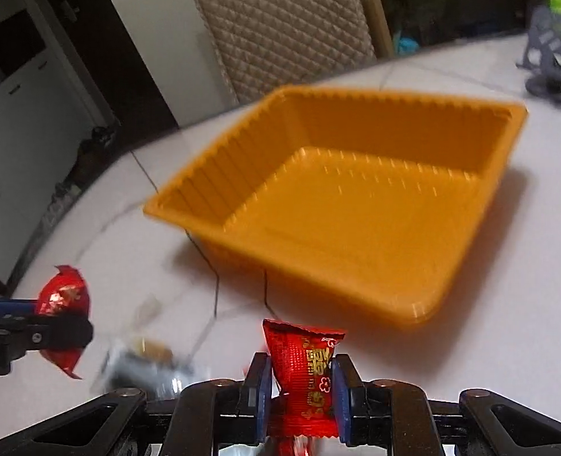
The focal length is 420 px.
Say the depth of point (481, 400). 3.2in
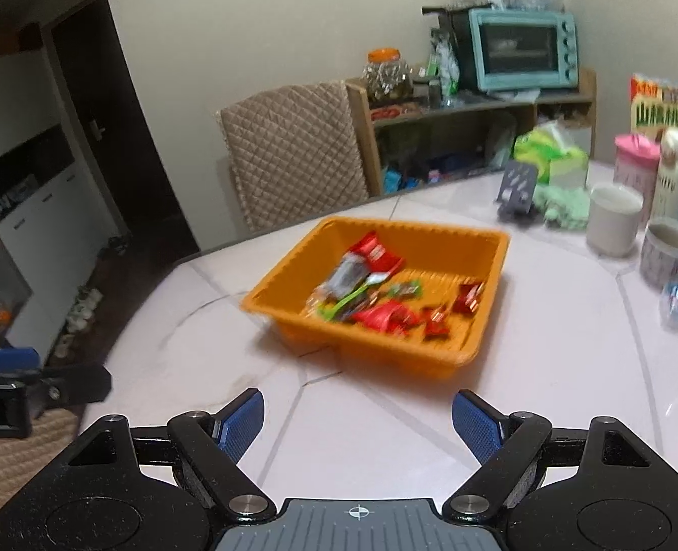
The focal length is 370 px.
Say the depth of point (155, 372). 18.7in
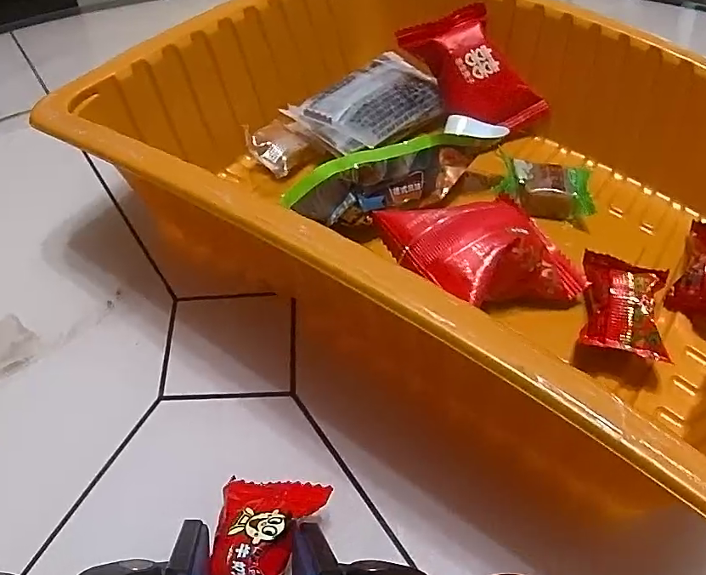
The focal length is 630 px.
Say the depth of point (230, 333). 8.8in
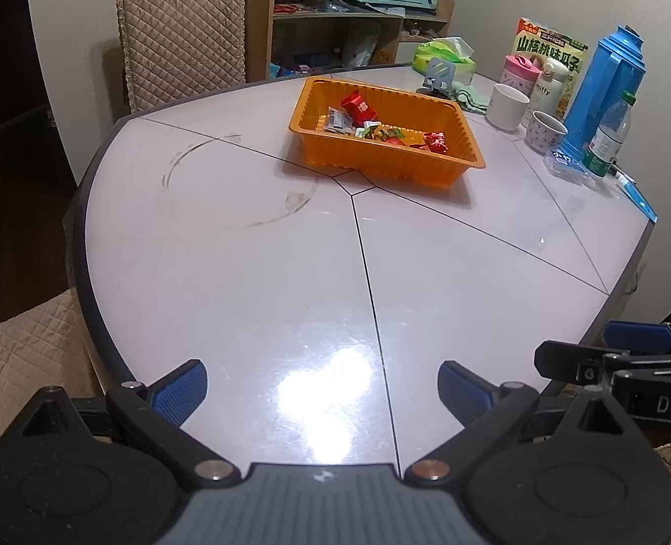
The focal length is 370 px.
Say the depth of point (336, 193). 19.2in
